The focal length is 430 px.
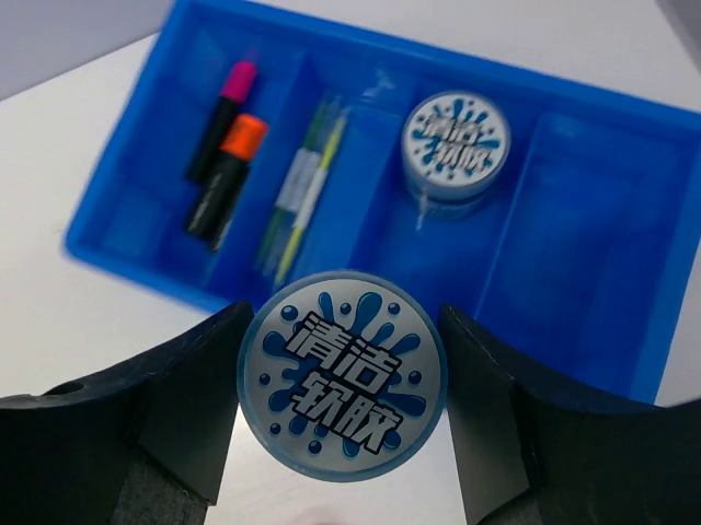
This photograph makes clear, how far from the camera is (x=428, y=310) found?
1.016 feet

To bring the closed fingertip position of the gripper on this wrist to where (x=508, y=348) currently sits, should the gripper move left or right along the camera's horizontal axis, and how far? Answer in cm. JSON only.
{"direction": "right", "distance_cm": 4.1}

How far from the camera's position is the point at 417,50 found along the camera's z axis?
25.7 cm

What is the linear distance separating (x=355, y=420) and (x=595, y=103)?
22.5 centimetres

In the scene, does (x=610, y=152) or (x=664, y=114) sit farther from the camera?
(x=610, y=152)

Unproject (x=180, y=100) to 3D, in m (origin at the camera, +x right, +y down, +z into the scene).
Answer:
(-0.131, -0.116, 0.310)

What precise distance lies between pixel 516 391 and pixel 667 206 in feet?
0.753

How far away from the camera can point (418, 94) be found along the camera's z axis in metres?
0.294

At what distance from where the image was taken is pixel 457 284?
310 mm

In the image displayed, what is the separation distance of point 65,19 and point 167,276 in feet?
0.872

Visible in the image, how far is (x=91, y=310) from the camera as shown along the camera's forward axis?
34.5 centimetres

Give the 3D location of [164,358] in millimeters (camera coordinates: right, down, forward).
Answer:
(-43, 22, 95)

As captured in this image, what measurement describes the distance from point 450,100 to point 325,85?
11.6cm

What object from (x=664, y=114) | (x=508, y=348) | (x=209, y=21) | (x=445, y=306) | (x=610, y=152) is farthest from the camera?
(x=209, y=21)

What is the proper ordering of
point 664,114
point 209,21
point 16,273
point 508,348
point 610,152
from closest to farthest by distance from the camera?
point 508,348 → point 664,114 → point 610,152 → point 209,21 → point 16,273

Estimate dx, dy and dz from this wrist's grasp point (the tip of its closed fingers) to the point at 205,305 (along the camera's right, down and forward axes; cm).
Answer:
(-8.3, 0.8, 9.8)

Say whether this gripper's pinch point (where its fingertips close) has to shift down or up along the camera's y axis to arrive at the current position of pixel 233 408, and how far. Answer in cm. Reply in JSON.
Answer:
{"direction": "down", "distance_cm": 2.6}

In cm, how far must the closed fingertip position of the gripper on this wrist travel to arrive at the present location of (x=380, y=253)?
17.4

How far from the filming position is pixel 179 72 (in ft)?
0.986

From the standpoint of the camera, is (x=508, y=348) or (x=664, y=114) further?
(x=664, y=114)

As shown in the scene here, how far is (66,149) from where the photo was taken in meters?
0.377

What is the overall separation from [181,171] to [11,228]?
171 mm

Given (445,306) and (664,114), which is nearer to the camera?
(445,306)

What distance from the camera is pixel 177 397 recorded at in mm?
90

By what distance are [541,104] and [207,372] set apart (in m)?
0.242

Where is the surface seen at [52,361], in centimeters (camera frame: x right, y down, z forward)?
(-24.7, 8.2, 34.1)

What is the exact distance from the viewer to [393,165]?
0.294 m
